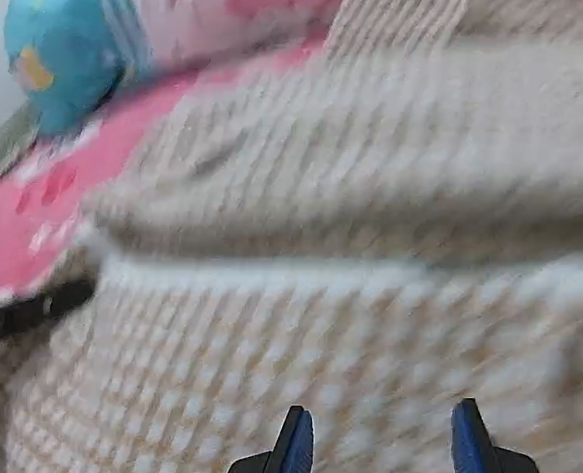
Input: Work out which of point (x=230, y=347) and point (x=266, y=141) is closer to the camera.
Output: Point (x=230, y=347).
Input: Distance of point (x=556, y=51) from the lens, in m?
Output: 0.232 meters.
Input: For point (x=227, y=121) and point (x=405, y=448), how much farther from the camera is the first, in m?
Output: 0.206 meters.
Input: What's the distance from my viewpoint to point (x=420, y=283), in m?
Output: 0.160 meters.
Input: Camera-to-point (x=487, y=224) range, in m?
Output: 0.158 meters.
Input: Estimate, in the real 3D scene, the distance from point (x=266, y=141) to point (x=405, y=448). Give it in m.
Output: 0.172 meters.
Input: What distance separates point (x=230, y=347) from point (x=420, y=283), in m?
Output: 0.077 meters.
